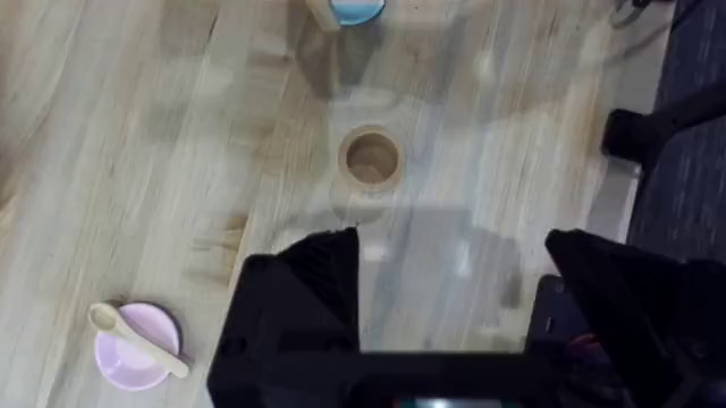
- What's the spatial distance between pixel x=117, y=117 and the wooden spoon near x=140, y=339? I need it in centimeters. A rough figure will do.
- 22 cm.
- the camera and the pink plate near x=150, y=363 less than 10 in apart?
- Nope.
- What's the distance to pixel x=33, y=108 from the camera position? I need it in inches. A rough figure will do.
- 16 in.
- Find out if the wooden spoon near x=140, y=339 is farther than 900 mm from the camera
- Nope.
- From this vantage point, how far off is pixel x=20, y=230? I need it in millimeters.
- 406 mm.
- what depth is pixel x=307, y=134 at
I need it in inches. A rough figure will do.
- 16 in.
